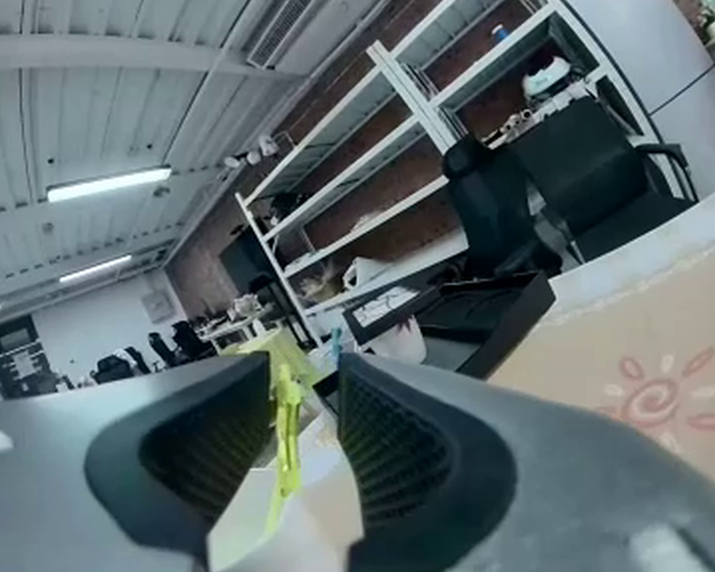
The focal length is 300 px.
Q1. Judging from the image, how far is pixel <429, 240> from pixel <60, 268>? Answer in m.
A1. Roughly 4.998 meters

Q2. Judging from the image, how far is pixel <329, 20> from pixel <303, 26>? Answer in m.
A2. Roughly 0.216 meters

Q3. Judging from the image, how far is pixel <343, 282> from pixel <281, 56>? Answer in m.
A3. Roughly 2.019 meters

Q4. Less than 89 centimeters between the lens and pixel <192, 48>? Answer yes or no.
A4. No

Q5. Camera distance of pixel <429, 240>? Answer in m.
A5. Roughly 2.538 meters

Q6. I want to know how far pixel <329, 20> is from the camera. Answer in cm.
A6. Roughly 172.5 centimeters

